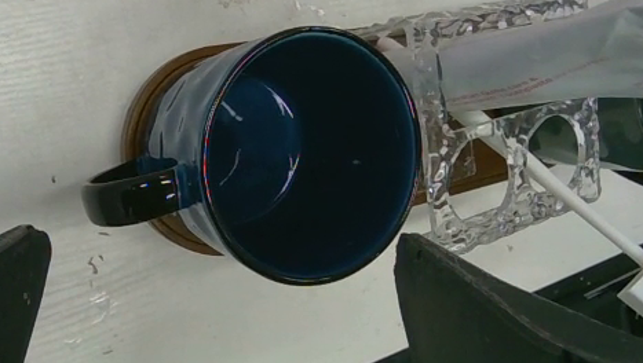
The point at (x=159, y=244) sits 29cm from the camera.
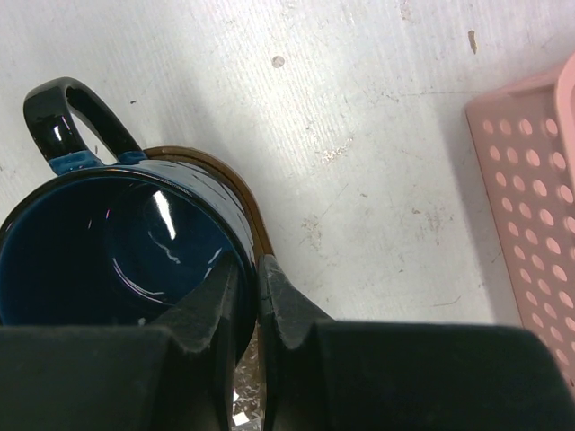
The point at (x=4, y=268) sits 12cm from the camera.
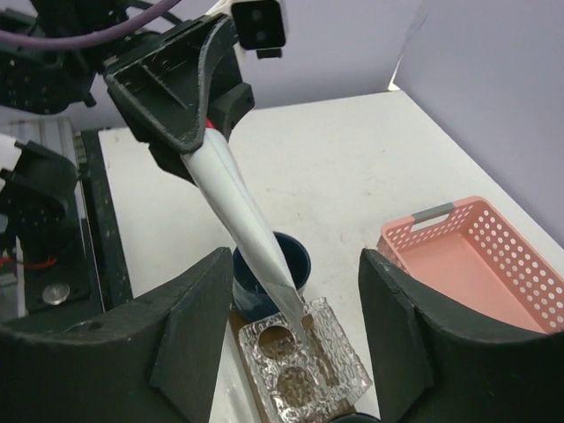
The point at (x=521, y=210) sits 71cm from the camera.
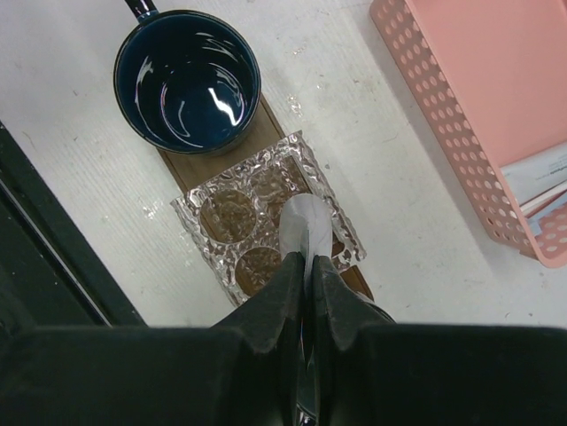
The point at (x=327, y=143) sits 37cm from the camera.
